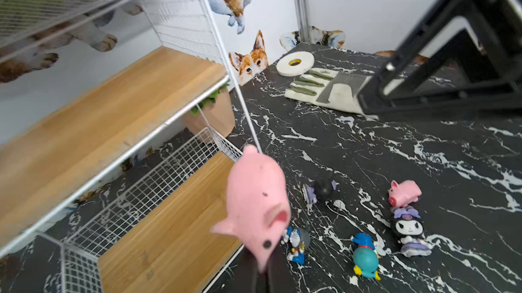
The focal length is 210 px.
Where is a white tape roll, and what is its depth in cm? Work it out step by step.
Pixel: (296, 62)
Opposite edges: (277, 69), (313, 58)
Size in the image = √((313 − 277)² + (69 − 58)²) = 38 px
Physical size ≈ 11.9 cm
Depth = focal length × physical size ÷ size in the image = 210 × 11.9 ÷ 38 = 65.8 cm
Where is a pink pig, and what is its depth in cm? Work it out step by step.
Pixel: (258, 219)
Opposite edges: (226, 193), (287, 224)
Size in the image = √((287 − 226)² + (224 − 193)²) = 68 px
Physical size ≈ 3.1 cm
Depth = focal length × physical size ÷ size in the image = 210 × 3.1 ÷ 68 = 9.6 cm
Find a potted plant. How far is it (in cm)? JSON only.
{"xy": [220, 122], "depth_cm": 48.0}
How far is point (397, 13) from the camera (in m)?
0.556
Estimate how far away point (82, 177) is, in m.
0.165
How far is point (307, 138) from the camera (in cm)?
46.5
